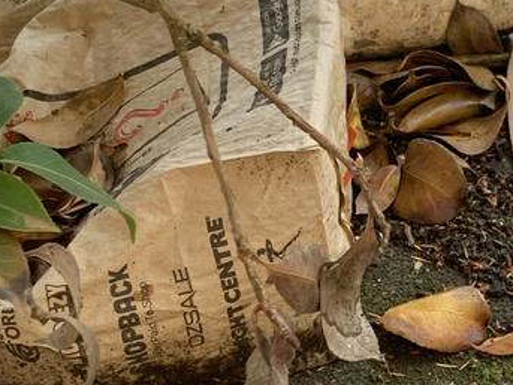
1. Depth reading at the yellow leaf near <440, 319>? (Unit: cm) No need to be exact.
79 centimeters
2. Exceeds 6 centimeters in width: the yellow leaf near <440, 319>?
no
